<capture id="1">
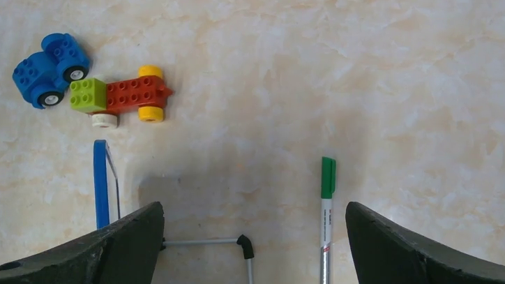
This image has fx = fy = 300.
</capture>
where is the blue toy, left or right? left
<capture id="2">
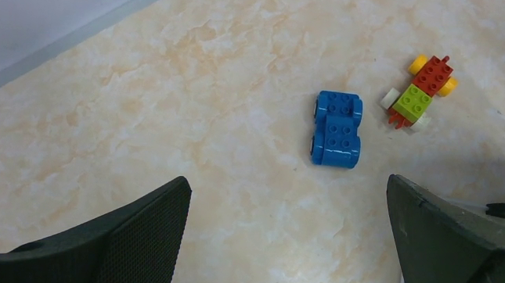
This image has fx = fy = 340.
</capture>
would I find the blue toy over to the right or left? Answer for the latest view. right
